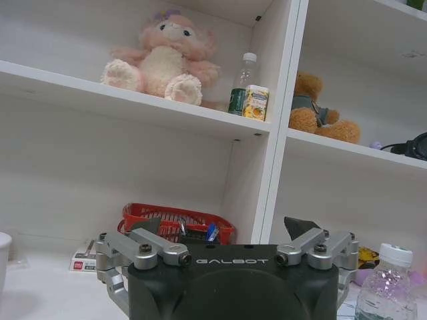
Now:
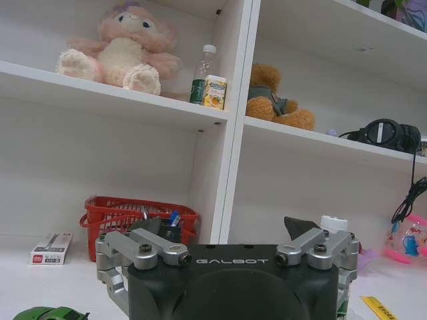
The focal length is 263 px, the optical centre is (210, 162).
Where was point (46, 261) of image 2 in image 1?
[86, 267]
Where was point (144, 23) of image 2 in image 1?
[185, 31]
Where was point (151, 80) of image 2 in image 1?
[193, 90]
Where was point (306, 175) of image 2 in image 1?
[344, 188]
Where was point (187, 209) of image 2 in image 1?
[221, 219]
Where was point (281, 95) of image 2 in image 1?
[322, 104]
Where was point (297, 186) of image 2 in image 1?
[334, 199]
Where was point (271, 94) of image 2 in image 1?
[311, 103]
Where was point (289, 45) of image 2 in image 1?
[330, 51]
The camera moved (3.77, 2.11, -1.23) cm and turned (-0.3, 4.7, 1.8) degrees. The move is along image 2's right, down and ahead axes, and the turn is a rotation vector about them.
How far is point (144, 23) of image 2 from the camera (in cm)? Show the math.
In image 1: (185, 31)
Lens distortion: small
Without the rotation = (185, 31) rotated by (0.3, -4.7, -1.8) degrees = (159, 29)
Parallax in x = 159 - 144 = 15 px
Pixels from centre = 159 - 210 = -51 px
Depth = (focal length × move right - pixels from centre × move ahead) / parallax = (263 × 3.77 - (-51) × (-1.23)) / 15 = (991.51 - 62.73) / 15 = 928.78 / 15 = 61.9 cm
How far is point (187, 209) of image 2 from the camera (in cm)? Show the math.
In image 1: (221, 219)
Lens distortion: small
Without the rotation = (221, 219) rotated by (0.3, -4.7, -1.8) degrees = (201, 218)
Parallax in x = 201 - 187 = 14 px
Pixels from centre = 201 - 210 = -9 px
Depth = (focal length × move right - pixels from centre × move ahead) / parallax = (263 × 3.77 - (-9) × (-1.23)) / 14 = (991.51 - 11.07) / 14 = 980.44 / 14 = 70.0 cm
